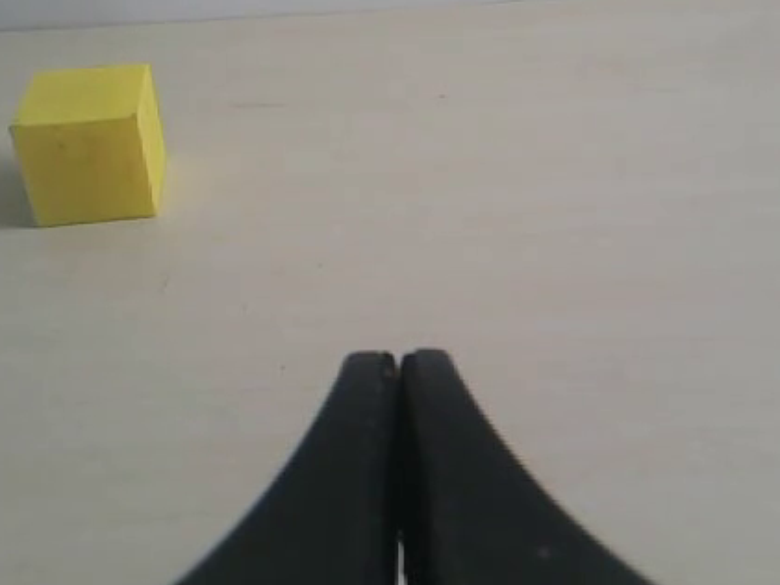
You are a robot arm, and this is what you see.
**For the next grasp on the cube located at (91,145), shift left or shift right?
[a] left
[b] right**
a

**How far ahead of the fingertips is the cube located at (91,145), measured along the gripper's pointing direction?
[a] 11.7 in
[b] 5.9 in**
a

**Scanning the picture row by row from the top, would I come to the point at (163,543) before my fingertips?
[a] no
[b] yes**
a

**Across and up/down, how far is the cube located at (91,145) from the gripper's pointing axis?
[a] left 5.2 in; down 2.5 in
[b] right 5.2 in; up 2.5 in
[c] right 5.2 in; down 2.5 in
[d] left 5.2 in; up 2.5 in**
a

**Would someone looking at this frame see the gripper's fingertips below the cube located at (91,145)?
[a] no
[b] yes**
b

